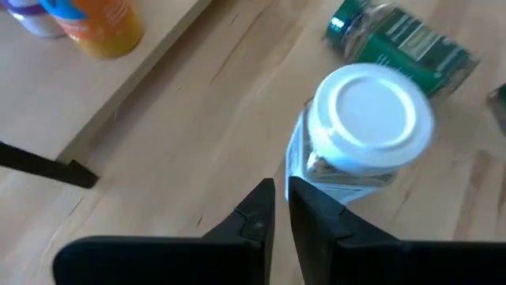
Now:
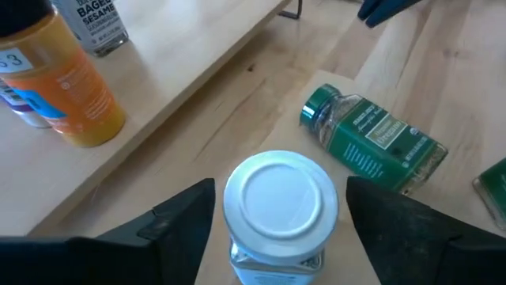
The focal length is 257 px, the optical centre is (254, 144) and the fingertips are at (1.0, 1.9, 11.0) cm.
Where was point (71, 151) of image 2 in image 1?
[90, 63]
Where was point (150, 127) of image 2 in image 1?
[171, 38]
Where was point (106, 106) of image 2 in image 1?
[125, 11]
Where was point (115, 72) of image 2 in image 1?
out of view
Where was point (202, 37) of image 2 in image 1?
out of view
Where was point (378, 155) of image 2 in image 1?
[410, 66]
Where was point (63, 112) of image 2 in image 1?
[83, 12]
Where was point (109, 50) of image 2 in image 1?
out of view
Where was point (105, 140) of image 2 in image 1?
[125, 51]
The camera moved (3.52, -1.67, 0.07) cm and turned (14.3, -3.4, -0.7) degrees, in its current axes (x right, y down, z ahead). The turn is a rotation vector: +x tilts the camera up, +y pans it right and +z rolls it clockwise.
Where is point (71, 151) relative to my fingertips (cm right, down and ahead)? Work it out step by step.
In image 1: (90, 63)
Lens distortion: small
Corrected for the turn = (90, 63) rotated by (-14.3, 3.4, 0.7) degrees = (118, 129)
Shift in x = 118 − 71 = 47 px
Pixels from centre = 118 − 254 = -136 px
Depth = (focal length × move right − pixels from centre × move ahead) ÷ shift = (257 × 3.52 − (-136) × 0.07) ÷ 47 = (904.64 − (-9.52)) ÷ 47 = 914.16 ÷ 47 = 19.5 cm
Right of the camera ≈ -14.1 cm
Down from the camera ≈ 0.5 cm
Offset = (right, down, depth) − fingertips = (-14.1, 0.5, 19.5) − (1.0, 1.9, 11.0) = (-15.1, -1.4, 8.5) cm
Between the fingers? no
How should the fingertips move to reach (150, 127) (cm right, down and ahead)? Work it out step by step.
In image 1: (171, 38)
Lens distortion: small
Corrected for the turn = (171, 38) rotated by (-14.3, 3.4, 0.7) degrees = (193, 108)
Shift in x = 193 − 150 = 43 px
Pixels from centre = 193 − 254 = -61 px
Depth = (focal length × move right − pixels from centre × move ahead) ÷ shift = (257 × 3.52 − (-61) × 0.07) ÷ 43 = (904.64 − (-4.27)) ÷ 43 = 908.91 ÷ 43 = 21.1 cm
Right of the camera = (x − centre x) × depth ÷ focal length = (150 − 254) × 21.1 ÷ 257 = -8.5 cm
Down from the camera = (y − centre y) × depth ÷ focal length = (127 − 144) × 21.1 ÷ 257 = -1.4 cm
Offset = (right, down, depth) − fingertips = (-8.5, -1.4, 21.1) − (1.0, 1.9, 11.0) = (-9.5, -3.3, 10.1) cm
Between the fingers? no
